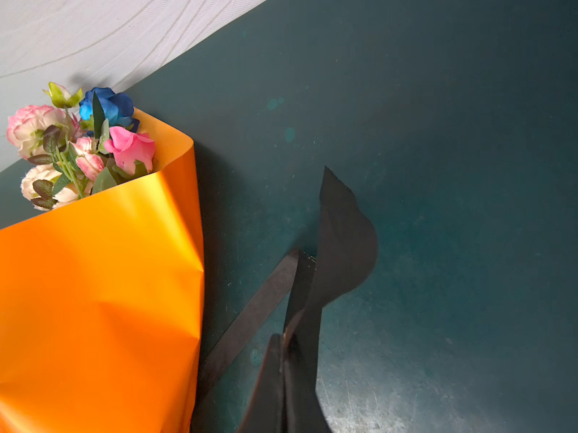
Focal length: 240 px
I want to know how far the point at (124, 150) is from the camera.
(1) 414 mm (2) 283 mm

2

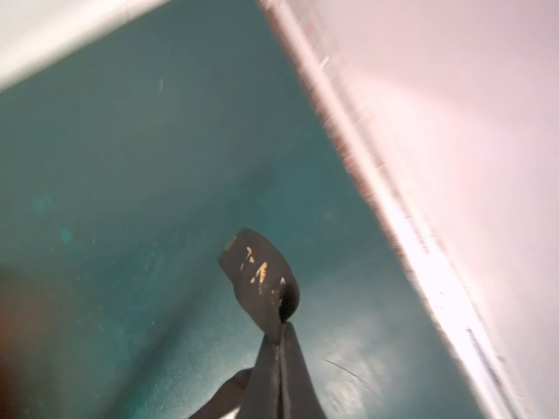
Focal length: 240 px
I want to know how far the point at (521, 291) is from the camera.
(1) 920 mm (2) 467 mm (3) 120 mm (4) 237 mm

4

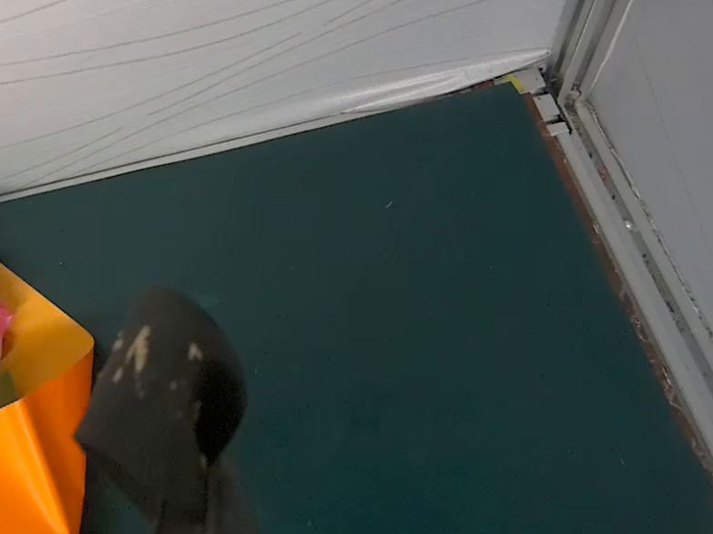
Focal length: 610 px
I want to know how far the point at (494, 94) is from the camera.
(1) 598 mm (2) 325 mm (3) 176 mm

1

